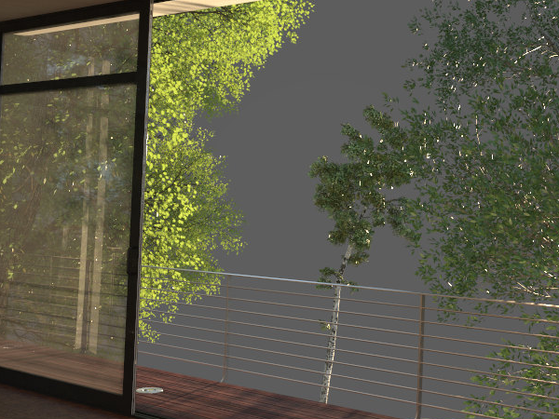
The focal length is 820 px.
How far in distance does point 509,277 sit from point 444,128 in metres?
2.21

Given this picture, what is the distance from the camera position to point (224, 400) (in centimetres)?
544

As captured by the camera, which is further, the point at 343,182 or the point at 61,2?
the point at 343,182

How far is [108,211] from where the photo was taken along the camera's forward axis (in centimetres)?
528

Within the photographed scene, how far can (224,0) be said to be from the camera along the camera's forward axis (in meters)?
5.45

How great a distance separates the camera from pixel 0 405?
5.36 metres

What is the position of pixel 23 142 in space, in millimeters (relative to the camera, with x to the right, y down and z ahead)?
(-1704, -456, 5919)

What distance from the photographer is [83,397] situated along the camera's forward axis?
5.38 metres

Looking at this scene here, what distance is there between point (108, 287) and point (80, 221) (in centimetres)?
50

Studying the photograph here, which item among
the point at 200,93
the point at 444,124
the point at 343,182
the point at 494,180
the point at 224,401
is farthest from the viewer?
the point at 343,182

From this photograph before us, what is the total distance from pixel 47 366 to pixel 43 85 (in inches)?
72.6

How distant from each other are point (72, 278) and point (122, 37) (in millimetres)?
1553

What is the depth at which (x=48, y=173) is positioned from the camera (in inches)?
225

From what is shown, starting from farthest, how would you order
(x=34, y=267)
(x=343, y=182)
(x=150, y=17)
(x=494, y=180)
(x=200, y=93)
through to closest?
1. (x=343, y=182)
2. (x=200, y=93)
3. (x=494, y=180)
4. (x=34, y=267)
5. (x=150, y=17)

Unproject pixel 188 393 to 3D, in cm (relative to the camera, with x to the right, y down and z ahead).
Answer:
(-59, 122, 566)

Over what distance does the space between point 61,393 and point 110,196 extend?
1.31 m

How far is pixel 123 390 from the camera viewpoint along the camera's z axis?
512 cm

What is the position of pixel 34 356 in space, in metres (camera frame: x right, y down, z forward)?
(-1.58, 0.96, 5.76)

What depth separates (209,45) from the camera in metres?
11.8

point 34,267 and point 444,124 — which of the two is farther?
point 444,124

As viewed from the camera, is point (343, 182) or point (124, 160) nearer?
point (124, 160)

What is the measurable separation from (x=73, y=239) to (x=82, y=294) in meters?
0.36

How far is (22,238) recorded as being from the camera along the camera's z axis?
5.89 metres
